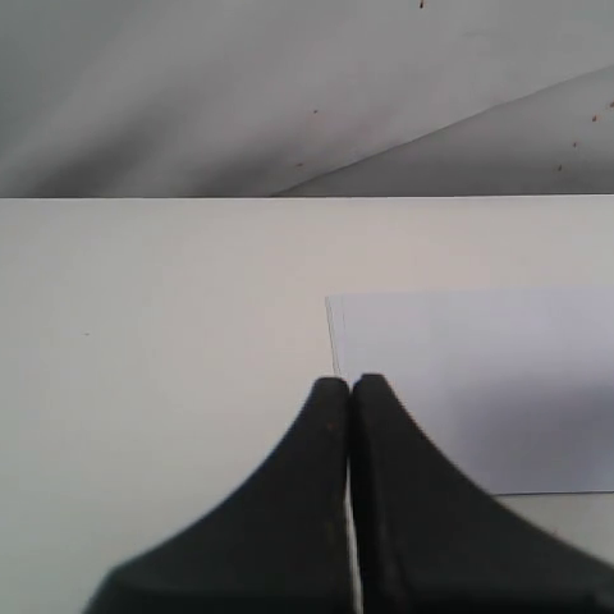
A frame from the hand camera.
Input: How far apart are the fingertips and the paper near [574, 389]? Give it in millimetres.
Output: 380mm
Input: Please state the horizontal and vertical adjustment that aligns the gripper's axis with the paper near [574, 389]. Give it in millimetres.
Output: 165mm to the right and 164mm down
